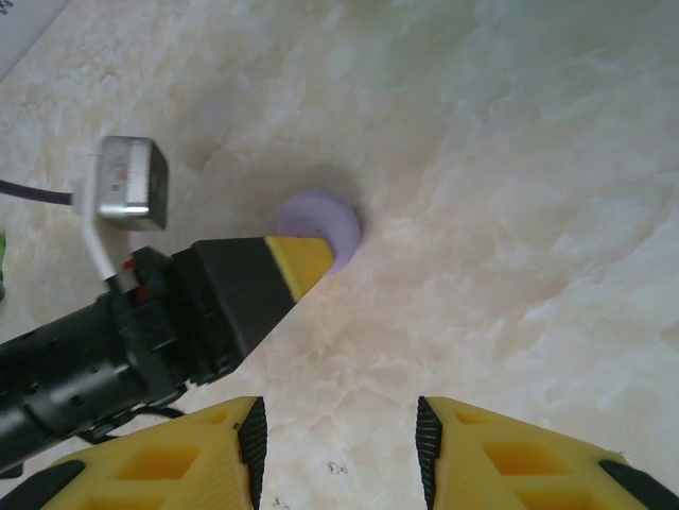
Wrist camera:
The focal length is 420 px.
<question>If you stretched a string from the surface at (105, 254) straight to the surface at (592, 165), how long would it be? No need to be exact.</question>
<answer>roughly 23 cm</answer>
<question>distance from camera to the surface at (61, 419)? No need to be exact.</question>
<answer>roughly 18 cm</answer>
<question>Not the pixel distance, the real one: how far is the surface at (394, 387) from the surface at (61, 419)? No need to be exact.</question>
<answer>roughly 16 cm</answer>
